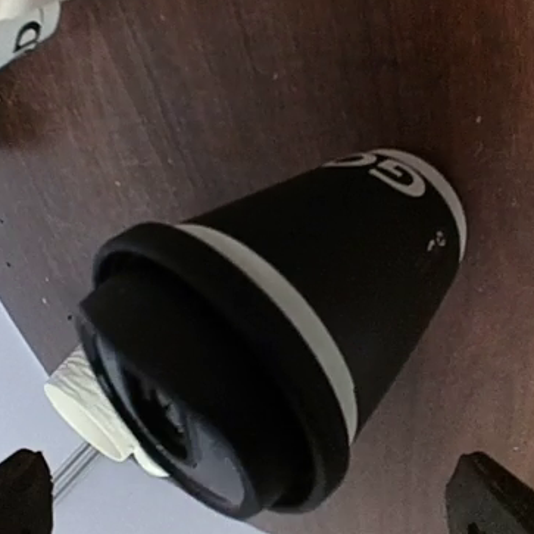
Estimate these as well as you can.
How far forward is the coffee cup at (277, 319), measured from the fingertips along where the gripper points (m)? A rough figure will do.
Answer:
approx. 0.02 m
